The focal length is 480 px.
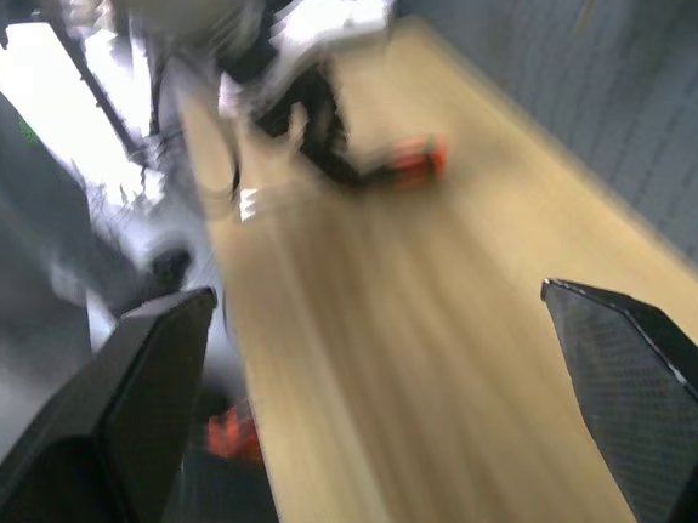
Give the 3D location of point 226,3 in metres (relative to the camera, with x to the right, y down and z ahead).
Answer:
(-0.069, -0.145, 0.264)

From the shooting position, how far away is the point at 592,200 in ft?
1.158

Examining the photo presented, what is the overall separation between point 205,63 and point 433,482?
0.269 metres

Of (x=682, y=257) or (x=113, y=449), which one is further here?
(x=682, y=257)

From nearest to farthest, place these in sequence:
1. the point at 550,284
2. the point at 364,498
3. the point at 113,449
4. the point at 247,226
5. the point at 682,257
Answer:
the point at 113,449
the point at 550,284
the point at 364,498
the point at 682,257
the point at 247,226

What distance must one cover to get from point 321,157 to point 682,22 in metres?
0.226

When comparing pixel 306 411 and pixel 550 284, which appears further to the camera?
pixel 306 411

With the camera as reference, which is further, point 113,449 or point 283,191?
point 283,191

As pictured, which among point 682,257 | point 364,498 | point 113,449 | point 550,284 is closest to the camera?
point 113,449

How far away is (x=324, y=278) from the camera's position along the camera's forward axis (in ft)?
1.115

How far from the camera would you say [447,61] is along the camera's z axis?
1.623 feet

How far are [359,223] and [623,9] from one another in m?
0.213

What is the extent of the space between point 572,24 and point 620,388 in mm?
329

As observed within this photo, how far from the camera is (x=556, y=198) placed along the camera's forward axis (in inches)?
14.09

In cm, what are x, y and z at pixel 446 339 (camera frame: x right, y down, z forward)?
(6.0, 4.8, 29.8)

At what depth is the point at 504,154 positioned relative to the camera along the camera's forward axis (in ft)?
1.297

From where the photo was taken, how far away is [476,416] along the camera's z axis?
0.267m

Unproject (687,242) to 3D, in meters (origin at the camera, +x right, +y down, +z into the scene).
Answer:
(0.210, -0.012, 0.298)

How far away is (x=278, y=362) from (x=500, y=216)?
0.190m

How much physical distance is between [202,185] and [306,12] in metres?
0.192

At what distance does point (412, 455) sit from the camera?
259 mm

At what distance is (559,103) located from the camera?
370 mm

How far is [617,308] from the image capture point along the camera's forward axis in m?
0.080
